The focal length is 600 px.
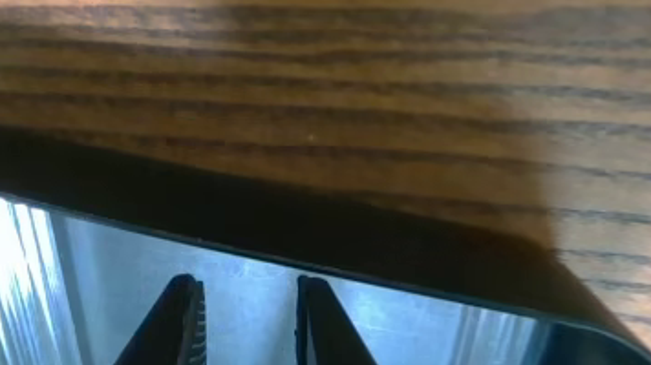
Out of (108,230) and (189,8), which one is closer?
(189,8)

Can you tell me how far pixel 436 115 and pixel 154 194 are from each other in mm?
64

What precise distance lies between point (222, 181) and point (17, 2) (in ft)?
0.22

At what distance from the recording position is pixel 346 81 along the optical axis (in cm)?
13.4

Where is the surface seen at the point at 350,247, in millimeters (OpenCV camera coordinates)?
(4, 12, 118)

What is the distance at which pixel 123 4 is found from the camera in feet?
0.43

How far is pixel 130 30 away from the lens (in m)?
0.13

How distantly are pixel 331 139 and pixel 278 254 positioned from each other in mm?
41

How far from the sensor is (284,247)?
0.363ft

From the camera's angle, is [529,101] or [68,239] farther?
[68,239]

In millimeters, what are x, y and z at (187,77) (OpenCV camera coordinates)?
(-32, -25, 137)

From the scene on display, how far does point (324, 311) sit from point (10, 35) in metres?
0.11

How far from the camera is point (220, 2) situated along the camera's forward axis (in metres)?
0.13

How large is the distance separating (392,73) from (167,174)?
5.7cm

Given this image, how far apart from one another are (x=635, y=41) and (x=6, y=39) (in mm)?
142

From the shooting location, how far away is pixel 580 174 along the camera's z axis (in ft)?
0.46

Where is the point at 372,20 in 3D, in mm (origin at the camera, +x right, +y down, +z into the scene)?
(10, -35, 128)

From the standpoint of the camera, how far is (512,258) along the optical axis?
135 mm

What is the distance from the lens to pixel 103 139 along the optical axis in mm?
144

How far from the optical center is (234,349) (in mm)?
163
